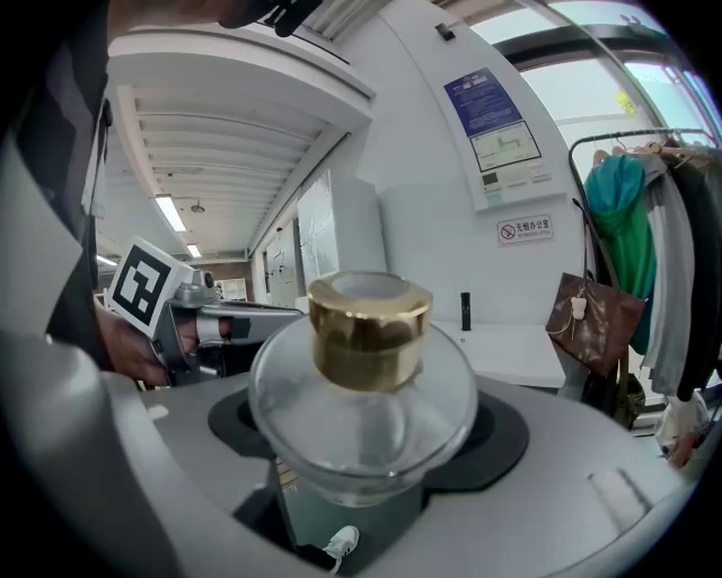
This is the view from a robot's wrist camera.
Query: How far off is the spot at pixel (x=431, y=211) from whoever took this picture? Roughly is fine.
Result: approximately 85 centimetres
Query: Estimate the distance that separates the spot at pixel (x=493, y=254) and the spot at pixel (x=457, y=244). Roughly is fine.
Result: approximately 18 centimetres
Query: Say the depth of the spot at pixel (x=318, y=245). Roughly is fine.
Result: approximately 92 centimetres
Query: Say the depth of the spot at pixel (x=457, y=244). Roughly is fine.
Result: approximately 78 centimetres
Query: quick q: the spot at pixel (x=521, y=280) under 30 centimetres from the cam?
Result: no
